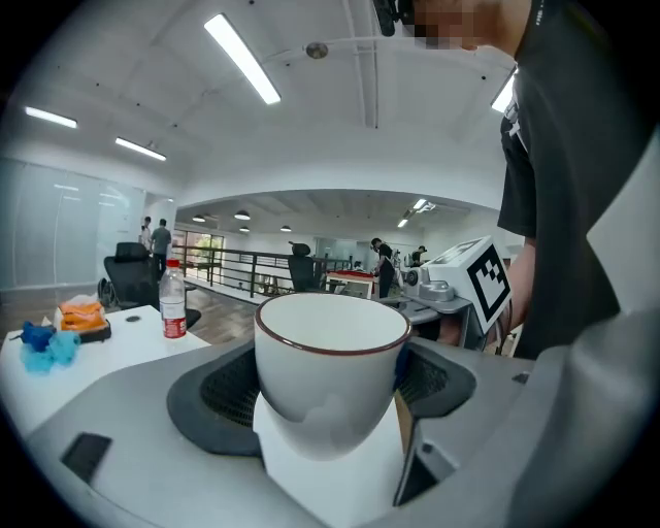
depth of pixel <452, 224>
Approximately 374.6 centimeters.

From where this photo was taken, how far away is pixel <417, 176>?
213.0 centimeters.

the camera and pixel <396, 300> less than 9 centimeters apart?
nope

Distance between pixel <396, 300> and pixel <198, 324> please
I'd say 259.4 centimeters.

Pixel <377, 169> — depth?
About 227.6 centimeters.

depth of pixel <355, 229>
527.3 centimeters.

